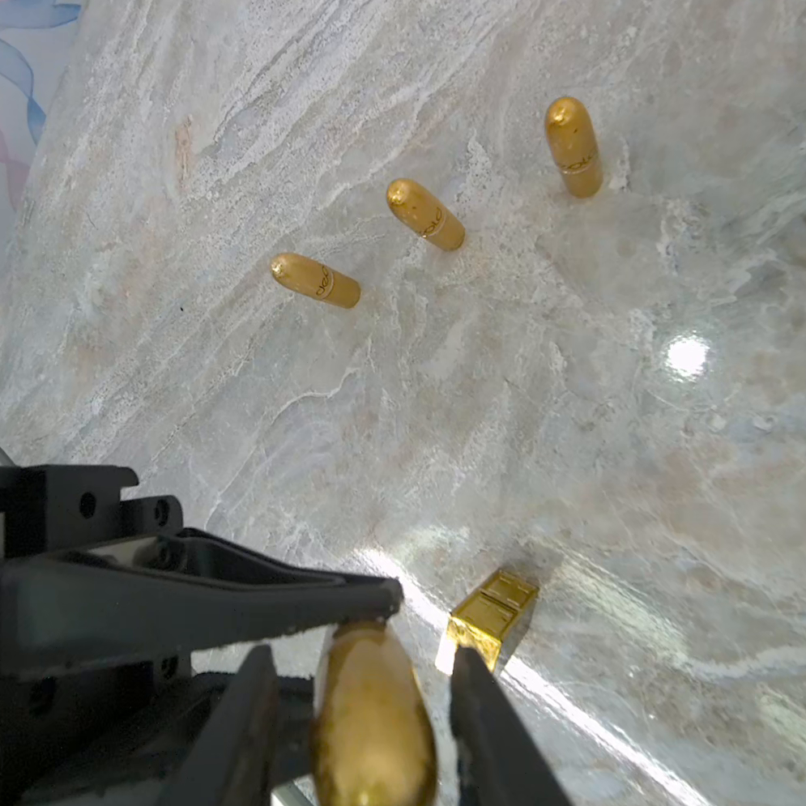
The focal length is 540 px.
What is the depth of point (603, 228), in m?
0.276
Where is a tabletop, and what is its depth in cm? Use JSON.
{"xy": [723, 128], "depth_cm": 25.4}
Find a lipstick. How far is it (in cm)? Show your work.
Pixel: (368, 706)
Endpoints: (312, 735), (434, 735)
Apparent size = 434 - 312 = 122 px
Actual size: about 1.9 cm
Distance from the camera = focal length * actual size / apparent size = 540 * 1.9 / 122 = 8.4 cm
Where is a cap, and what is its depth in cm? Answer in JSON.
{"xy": [375, 795], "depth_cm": 7.6}
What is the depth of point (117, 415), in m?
0.442
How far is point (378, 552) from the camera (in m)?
0.322
